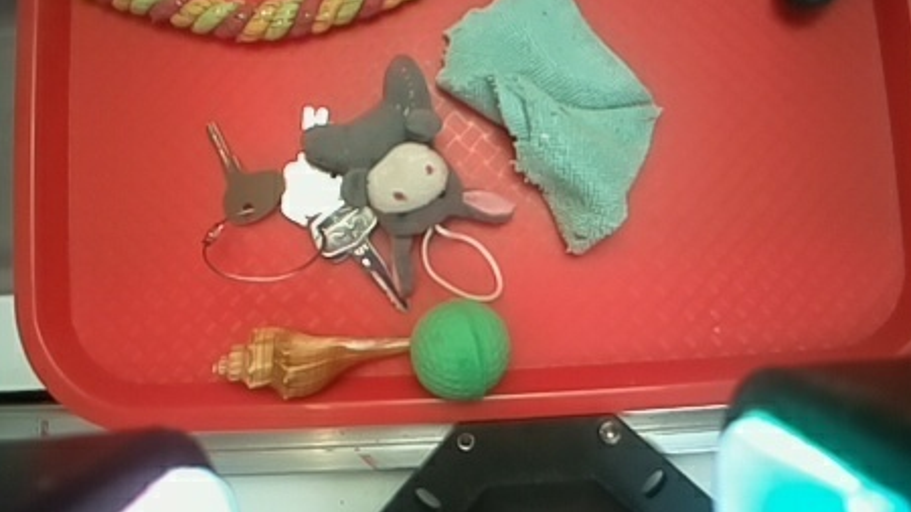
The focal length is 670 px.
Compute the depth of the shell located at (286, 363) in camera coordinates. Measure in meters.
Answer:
Maybe 0.277m.
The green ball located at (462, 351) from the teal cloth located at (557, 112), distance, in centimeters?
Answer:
About 11.0cm.
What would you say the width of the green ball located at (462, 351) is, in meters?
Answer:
Roughly 0.040m.
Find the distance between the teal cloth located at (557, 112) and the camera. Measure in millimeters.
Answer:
It's 291mm away.
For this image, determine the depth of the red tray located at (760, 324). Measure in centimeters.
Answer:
Estimated at 29.4cm.
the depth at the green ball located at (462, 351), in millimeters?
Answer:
It's about 268mm away.
